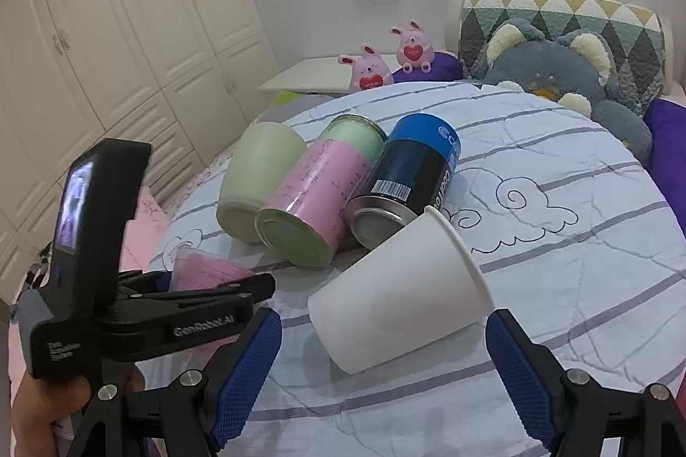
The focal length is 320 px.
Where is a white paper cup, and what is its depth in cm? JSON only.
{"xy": [418, 287], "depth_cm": 15.1}
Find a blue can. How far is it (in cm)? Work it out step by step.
Location: (412, 173)
Opposite edges: (374, 165), (440, 205)
Apparent size = sqrt((440 - 374)^2 + (205 - 165)^2) = 77 px
True size ≈ 5.4 cm
Distance = focal length * true size / apparent size = 320 * 5.4 / 77 = 22.4 cm
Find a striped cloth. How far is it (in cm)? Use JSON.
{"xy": [415, 449], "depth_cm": 14.0}
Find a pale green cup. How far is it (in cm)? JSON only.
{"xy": [268, 149], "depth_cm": 27.8}
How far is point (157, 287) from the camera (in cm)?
19.1
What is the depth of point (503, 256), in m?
0.21
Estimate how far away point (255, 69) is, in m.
1.75
